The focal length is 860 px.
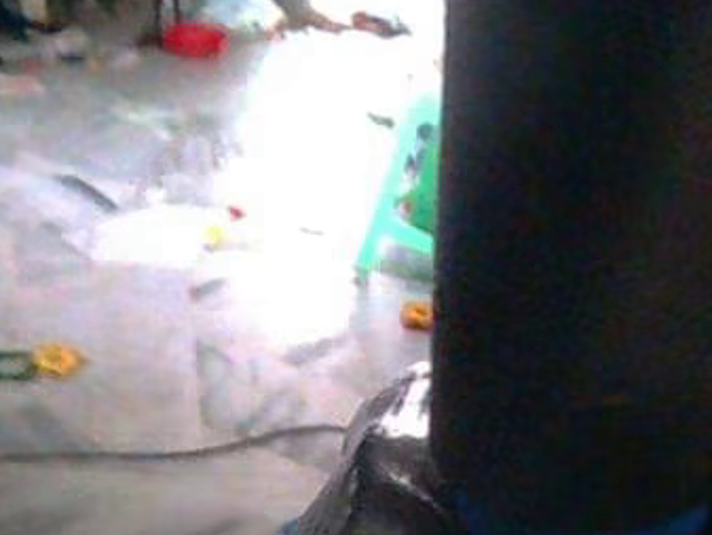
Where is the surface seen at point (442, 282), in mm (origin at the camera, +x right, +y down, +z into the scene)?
(6, 1, 64)

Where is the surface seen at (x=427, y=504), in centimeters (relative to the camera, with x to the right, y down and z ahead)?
(0.6, 1.8, 6.6)

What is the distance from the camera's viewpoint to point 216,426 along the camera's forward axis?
4.372ft

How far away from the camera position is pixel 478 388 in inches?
2.43

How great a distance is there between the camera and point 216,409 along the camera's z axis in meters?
1.370

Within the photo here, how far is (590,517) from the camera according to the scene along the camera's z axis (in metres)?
0.060

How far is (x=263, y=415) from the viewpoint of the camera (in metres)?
1.368

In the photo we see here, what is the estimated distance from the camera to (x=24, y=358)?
1419 mm

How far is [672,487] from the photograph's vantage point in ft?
0.197

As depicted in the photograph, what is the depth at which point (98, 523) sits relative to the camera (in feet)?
3.691

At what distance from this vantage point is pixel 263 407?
4.545 ft

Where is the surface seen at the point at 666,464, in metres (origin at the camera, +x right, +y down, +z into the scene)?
(0.022, 0.014, 0.059)
